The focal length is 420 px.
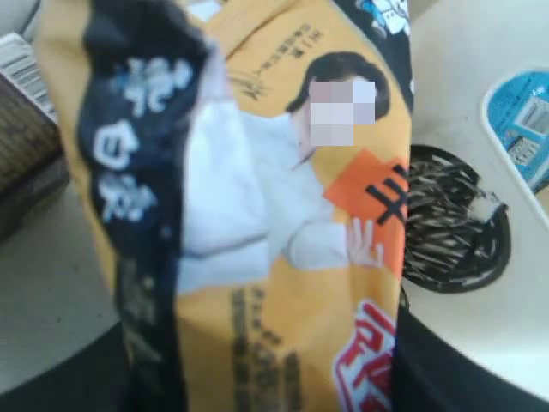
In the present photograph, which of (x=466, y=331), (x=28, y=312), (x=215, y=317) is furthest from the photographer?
(x=466, y=331)

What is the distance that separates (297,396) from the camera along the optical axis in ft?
0.201

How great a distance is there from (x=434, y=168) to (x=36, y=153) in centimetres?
13.7

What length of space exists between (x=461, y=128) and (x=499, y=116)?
0.095 metres

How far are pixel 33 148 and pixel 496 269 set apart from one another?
162mm

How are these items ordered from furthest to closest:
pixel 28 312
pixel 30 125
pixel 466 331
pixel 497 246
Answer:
pixel 466 331, pixel 497 246, pixel 28 312, pixel 30 125

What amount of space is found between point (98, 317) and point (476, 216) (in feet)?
0.461

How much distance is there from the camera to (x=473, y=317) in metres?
0.183

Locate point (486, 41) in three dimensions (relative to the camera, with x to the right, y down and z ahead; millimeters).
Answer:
(72, -49, 143)

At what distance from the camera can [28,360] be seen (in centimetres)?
12.5

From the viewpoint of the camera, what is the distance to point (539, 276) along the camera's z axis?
15.5 cm

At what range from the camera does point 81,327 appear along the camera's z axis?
0.448 feet

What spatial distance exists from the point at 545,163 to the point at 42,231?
27.3 centimetres

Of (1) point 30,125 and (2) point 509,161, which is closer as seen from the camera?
(1) point 30,125

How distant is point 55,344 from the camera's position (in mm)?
131

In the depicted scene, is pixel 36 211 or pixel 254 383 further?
pixel 36 211

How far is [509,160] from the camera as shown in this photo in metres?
0.149

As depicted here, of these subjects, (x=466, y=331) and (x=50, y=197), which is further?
(x=466, y=331)

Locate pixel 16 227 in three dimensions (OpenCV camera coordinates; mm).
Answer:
(-78, 12, 131)

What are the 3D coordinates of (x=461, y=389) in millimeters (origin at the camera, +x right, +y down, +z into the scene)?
(26, 28, 60)

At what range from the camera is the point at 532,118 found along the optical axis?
22.9cm

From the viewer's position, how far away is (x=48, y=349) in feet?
0.423

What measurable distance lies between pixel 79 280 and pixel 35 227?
0.022 meters
